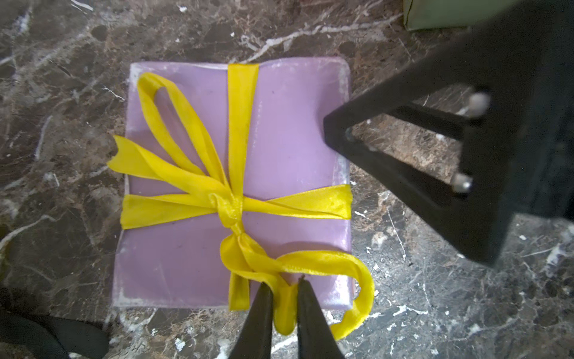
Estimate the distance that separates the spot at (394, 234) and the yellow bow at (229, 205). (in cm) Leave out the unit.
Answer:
15.7
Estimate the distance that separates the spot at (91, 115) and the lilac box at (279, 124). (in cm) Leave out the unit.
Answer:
20.4
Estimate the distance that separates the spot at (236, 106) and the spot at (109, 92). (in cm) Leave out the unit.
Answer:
17.1
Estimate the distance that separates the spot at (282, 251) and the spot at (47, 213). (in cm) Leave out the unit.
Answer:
23.6
